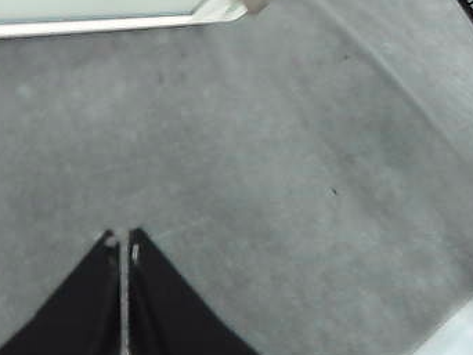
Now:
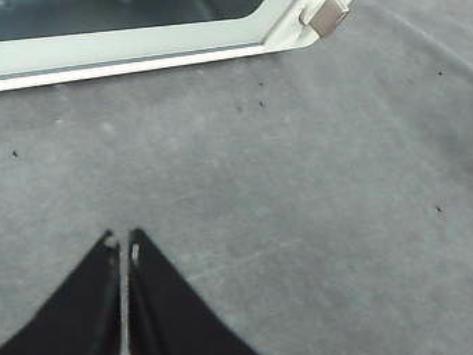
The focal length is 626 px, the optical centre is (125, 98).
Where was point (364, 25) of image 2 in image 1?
[284, 2]
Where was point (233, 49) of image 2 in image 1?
[161, 17]
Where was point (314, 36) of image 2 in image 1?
[241, 11]
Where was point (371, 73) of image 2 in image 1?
[286, 52]
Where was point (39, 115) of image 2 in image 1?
out of view
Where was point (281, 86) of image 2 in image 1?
[202, 58]
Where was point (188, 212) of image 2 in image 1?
[103, 186]
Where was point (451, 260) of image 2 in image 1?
[342, 242]
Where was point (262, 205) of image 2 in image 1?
[175, 181]
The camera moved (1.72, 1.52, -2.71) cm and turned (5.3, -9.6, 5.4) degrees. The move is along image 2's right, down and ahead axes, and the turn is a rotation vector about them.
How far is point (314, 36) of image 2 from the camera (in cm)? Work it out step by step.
In image 1: (241, 11)
Lens distortion: small
Without the rotation = (241, 11) rotated by (-5.3, 9.6, -5.4) degrees = (346, 51)
Disparity in x = 346 - 314 = 32 px
Pixels from centre = 346 - 125 = 221 px
Depth = (focal length * move right - pixels from centre * move ahead) / disparity = (626 * 1.72 - 221 * (-2.71)) / 32 = (1076.72 - (-598.91)) / 32 = 1675.63 / 32 = 52.4 cm
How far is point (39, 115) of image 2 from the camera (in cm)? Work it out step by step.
In image 1: out of view, so can't triangulate
Depth by eye ≈ 41.6 cm
